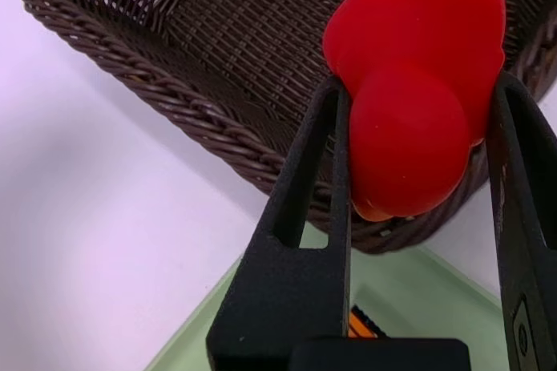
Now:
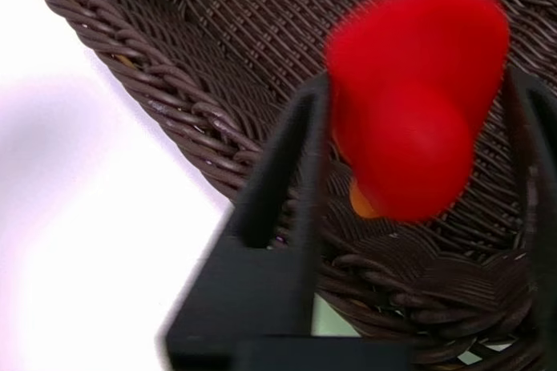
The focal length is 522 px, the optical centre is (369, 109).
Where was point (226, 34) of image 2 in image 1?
[204, 52]
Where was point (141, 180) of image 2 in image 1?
[151, 176]
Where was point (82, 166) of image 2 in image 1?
[102, 172]
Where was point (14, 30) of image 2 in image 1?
[26, 71]
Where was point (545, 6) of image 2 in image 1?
out of view
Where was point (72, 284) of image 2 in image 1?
[108, 261]
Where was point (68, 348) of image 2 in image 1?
[113, 308]
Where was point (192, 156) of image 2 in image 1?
[194, 136]
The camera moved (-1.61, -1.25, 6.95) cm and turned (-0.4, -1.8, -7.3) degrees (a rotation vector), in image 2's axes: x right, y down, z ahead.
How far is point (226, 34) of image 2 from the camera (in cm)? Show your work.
In image 1: (204, 52)
Lens distortion: small
Without the rotation = (204, 52) rotated by (0.4, 1.8, 7.3) degrees = (230, 30)
Shift in x = 230 − 226 = 4 px, too small to triangulate
Depth by eye ≈ 27.9 cm
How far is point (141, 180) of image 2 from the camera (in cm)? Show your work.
In image 1: (151, 176)
Lens distortion: small
Without the rotation = (151, 176) rotated by (0.4, 1.8, 7.3) degrees = (164, 145)
Shift in y = 145 − 180 = -35 px
Pixels from centre = 145 − 109 = 36 px
Depth = (focal length × move down − pixels from centre × move ahead) / shift = (522 × (-1.25) − 36 × 6.95) / (-35) = (-652.5 − 250.2) / (-35) = -902.7 / (-35) = 25.8 cm
